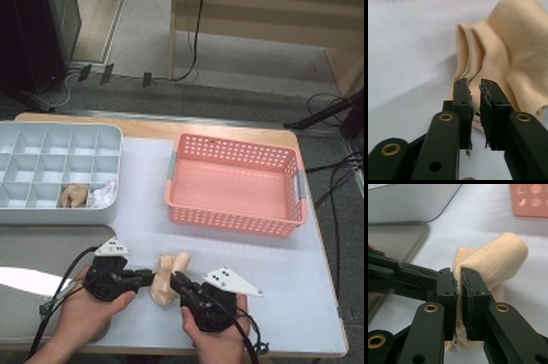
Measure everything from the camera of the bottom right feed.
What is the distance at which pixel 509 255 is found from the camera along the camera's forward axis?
0.103m

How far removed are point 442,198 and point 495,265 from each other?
0.717 feet

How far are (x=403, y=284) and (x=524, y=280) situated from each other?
0.111m

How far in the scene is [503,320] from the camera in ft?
0.209

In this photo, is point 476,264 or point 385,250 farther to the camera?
point 385,250

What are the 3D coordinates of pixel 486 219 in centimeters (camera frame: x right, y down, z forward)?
(4.0, -7.6, 23.7)

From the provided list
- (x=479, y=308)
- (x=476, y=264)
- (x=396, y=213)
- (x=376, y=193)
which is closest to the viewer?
(x=479, y=308)

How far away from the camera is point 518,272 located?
169mm

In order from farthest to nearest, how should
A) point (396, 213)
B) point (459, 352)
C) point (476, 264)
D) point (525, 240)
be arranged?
point (396, 213), point (525, 240), point (459, 352), point (476, 264)

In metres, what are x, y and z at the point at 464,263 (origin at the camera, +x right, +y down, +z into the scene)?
(0.004, -0.006, 0.100)

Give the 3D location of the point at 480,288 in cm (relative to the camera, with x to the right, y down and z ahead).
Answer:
(1.0, 0.7, 7.7)

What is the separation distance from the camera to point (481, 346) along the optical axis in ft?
0.410

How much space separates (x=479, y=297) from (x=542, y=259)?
12.4 centimetres

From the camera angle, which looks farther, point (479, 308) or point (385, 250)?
point (385, 250)

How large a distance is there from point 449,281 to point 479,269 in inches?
0.86

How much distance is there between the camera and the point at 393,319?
0.589 feet

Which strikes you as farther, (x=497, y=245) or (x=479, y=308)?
(x=497, y=245)

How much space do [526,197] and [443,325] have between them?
186 millimetres

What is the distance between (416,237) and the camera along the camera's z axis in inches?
10.13

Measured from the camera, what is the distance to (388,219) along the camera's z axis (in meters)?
0.309

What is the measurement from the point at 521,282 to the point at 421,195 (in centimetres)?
18.8

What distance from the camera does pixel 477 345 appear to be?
0.121m

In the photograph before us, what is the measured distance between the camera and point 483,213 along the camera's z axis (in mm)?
250
